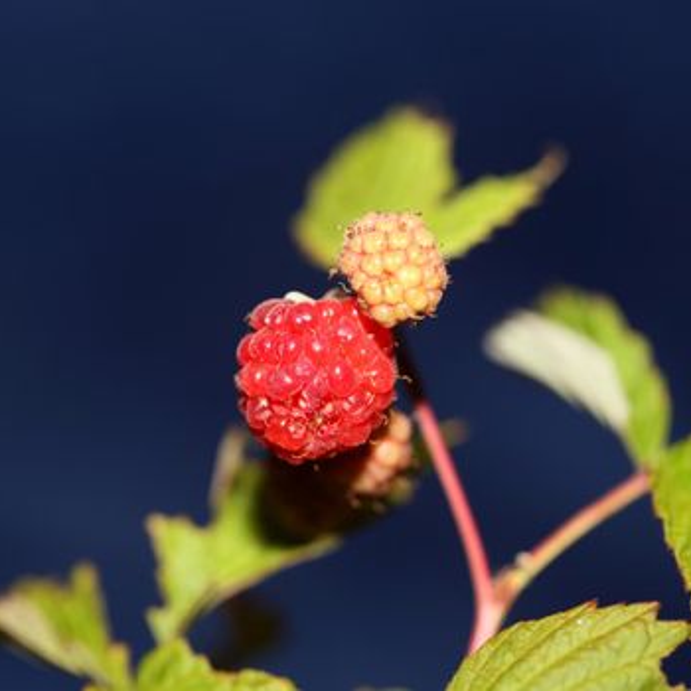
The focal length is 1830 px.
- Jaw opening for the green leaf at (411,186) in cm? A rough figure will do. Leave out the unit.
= 2
